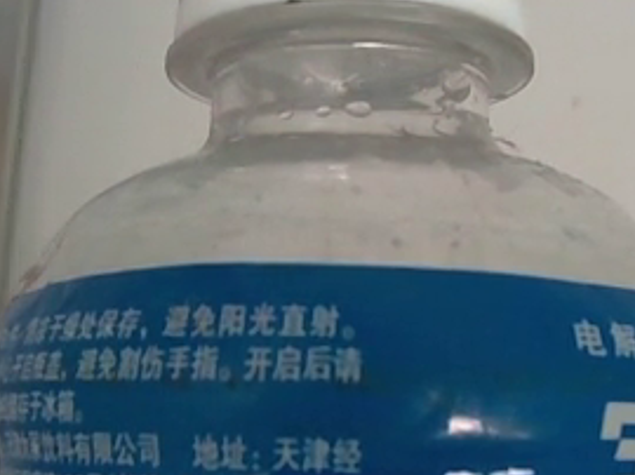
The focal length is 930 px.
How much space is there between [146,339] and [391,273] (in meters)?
0.016

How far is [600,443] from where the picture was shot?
5.7 cm

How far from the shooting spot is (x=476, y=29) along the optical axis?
77 mm

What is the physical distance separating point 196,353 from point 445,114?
32 millimetres

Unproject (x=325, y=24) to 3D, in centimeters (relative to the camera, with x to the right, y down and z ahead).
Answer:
(0.1, -1.7, 7.5)

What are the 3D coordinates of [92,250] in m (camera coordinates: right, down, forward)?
(-0.016, 0.001, 0.065)

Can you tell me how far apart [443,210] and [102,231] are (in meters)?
0.024

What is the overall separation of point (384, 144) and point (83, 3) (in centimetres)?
40.8

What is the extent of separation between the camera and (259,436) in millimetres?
53

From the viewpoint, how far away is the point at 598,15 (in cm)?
43.3

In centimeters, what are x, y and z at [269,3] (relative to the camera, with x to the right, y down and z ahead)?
(-0.4, -1.8, 7.4)

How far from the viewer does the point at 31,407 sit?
0.061 metres

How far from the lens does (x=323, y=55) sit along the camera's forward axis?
76 mm

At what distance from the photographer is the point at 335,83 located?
7.5 centimetres

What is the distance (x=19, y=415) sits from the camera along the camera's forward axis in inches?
2.47

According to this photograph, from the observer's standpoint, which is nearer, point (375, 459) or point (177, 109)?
point (375, 459)

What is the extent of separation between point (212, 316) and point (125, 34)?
1.372 feet

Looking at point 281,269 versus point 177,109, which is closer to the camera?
point 281,269

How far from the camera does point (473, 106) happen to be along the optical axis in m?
0.078
